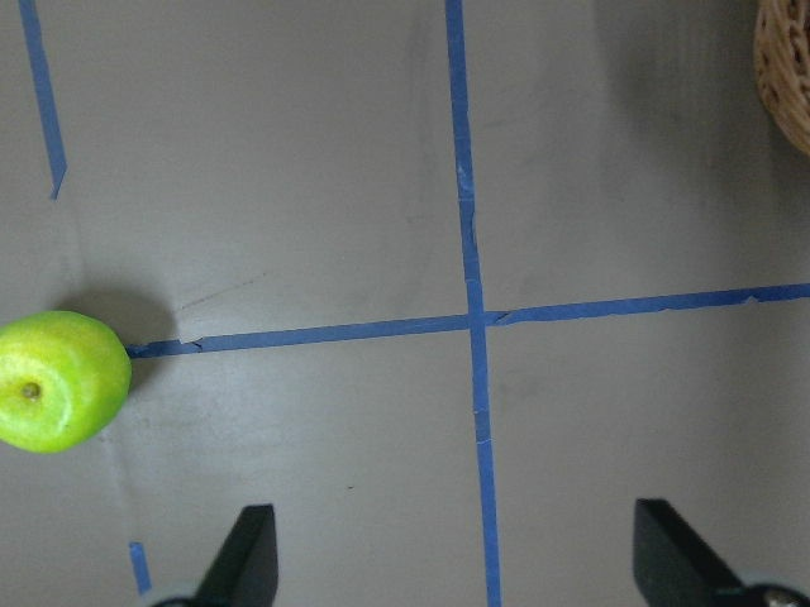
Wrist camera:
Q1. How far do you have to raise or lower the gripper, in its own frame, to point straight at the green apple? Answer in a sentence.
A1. I'd say 0.8 cm up.

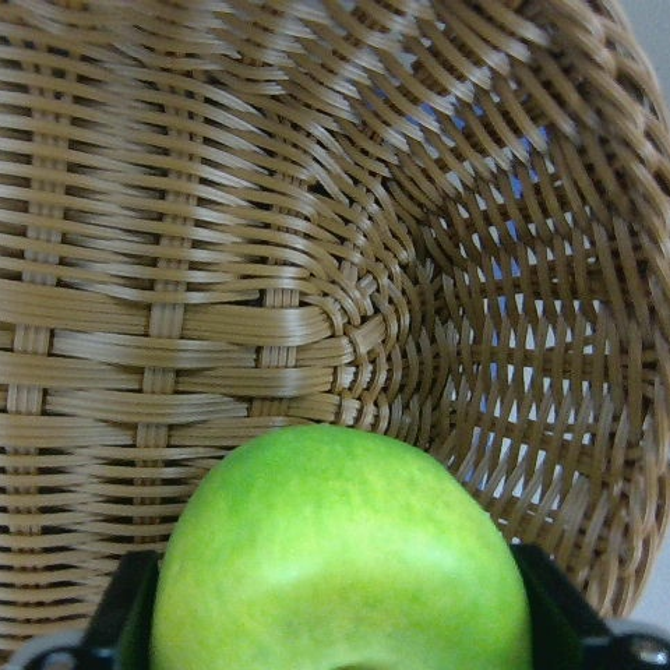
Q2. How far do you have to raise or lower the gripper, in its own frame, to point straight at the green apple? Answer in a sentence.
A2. I'd say 2.3 cm up.

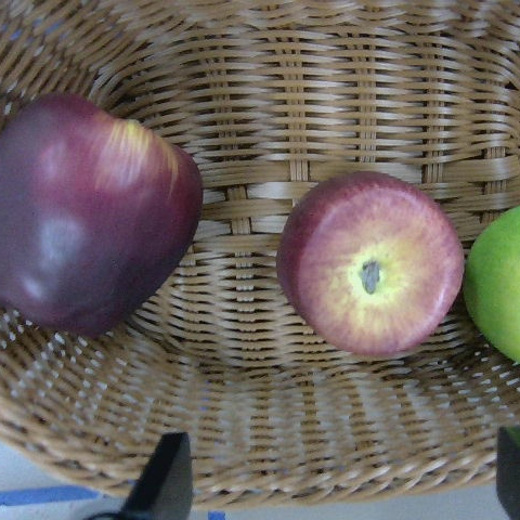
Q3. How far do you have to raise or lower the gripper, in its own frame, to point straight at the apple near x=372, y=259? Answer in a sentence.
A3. I'd say 5.6 cm up.

